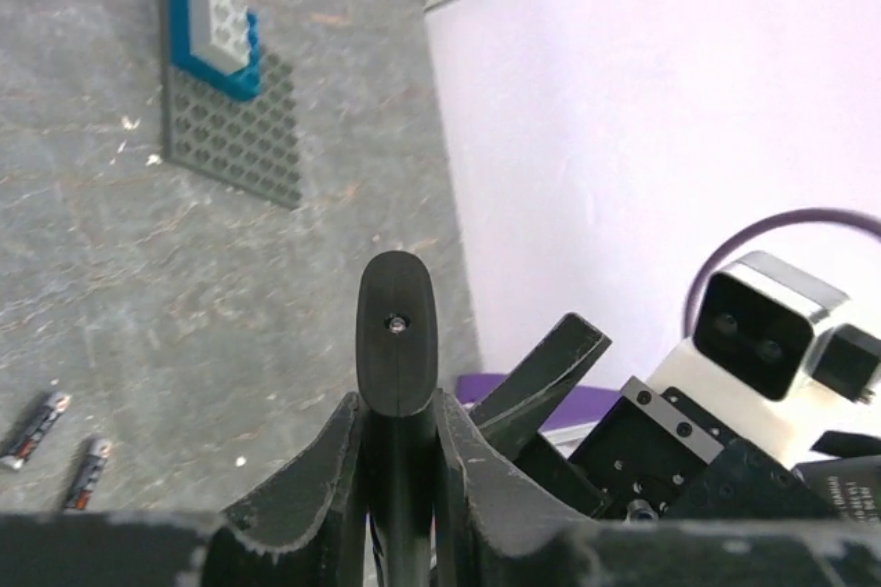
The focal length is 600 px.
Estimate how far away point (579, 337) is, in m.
0.245
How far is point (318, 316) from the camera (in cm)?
50.2
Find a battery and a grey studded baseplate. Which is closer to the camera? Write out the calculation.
Battery: at (15, 455), depth ≈ 27.0 cm
Grey studded baseplate: at (231, 141), depth ≈ 42.9 cm
Depths: 27.0 < 42.9
Closer to the camera: battery
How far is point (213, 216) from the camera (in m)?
0.413
